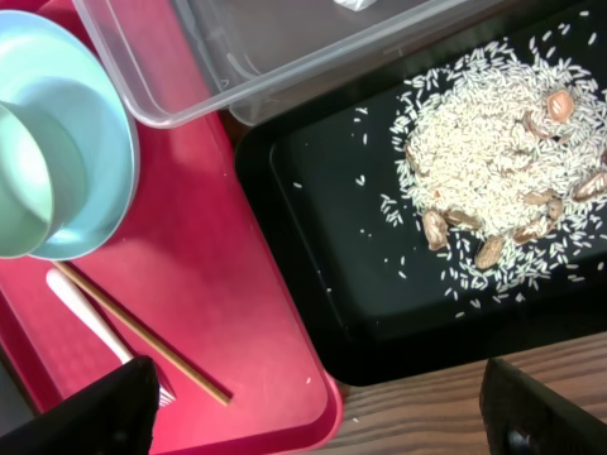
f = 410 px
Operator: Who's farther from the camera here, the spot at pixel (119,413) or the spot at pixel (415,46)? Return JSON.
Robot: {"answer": "spot at pixel (415,46)"}
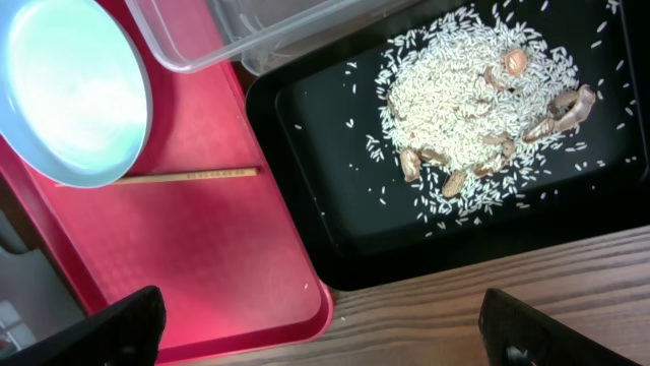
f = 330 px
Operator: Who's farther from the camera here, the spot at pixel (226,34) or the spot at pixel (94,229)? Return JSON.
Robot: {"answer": "spot at pixel (94,229)"}
